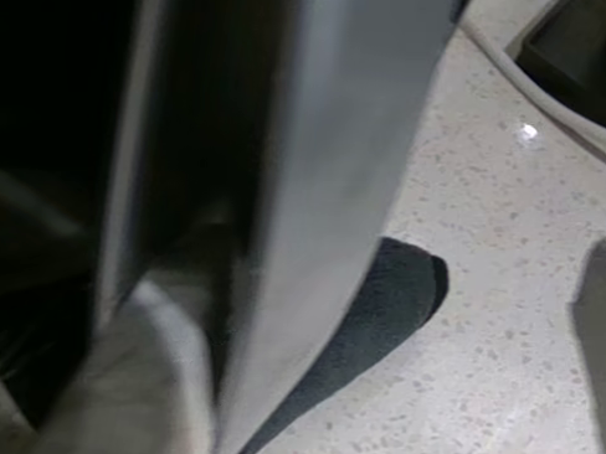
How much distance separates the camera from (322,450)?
28.0 centimetres

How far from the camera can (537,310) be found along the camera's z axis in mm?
336

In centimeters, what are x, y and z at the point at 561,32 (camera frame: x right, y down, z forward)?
(14.0, -10.5, 43.8)

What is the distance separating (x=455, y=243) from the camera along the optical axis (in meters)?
0.348

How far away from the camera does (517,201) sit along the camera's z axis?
14.50 inches

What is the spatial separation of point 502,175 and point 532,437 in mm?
129

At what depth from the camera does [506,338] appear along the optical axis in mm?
324

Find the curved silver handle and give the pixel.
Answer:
(303, 102)

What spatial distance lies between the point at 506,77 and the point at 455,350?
0.164m

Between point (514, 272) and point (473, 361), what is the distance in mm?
52

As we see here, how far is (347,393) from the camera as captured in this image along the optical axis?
0.296 m

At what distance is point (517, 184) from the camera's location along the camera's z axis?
374mm

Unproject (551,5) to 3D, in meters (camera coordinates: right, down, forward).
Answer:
(0.138, -0.122, 0.450)

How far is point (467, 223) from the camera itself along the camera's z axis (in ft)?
1.164
